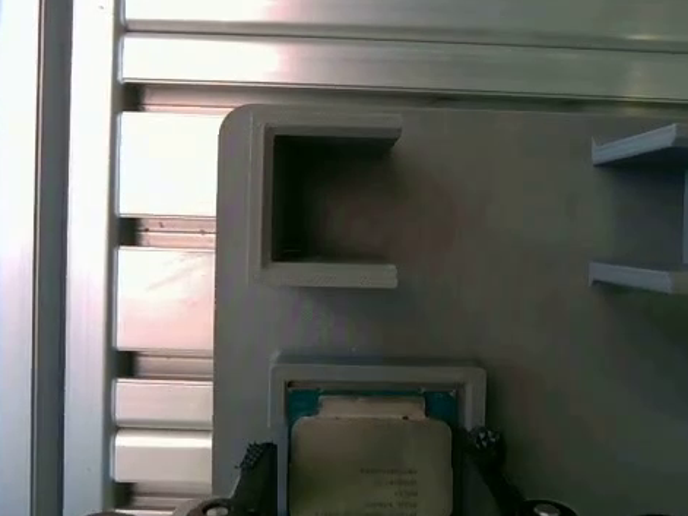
Q1. How far are the cpu seen at [368, 490] and the fixture plate seen at [526, 358] from each other?
A1. Just about 58 millimeters.

Q2. Tell me if the fixture plate seen at [526, 358] is nearer to the camera than 100 millimeters.
A2. No.

Q3. Checking: how far is the cpu seen at [368, 490] from my camera right now?
A3. Roughly 154 millimeters from the viewpoint.

Q4. how far away is the spot at [40, 307] from the spot at [230, 171]
A4. I'd say 71 millimeters.

